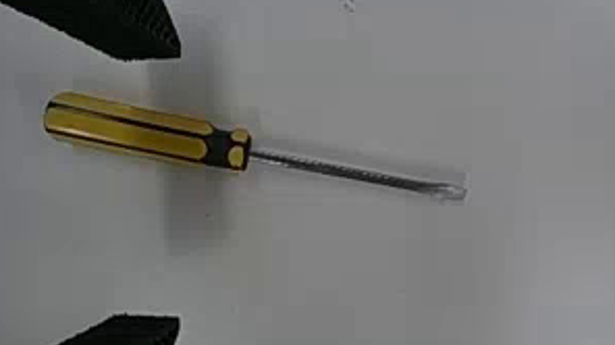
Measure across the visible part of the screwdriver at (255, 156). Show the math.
Physical size ≈ 18.1 cm
Opposite edges: (47, 112), (461, 200)
Apparent size = √((461 - 47)² + (200 - 112)²) = 423 px
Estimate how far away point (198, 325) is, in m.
0.22
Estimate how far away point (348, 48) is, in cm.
20.3
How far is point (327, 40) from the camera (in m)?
0.20
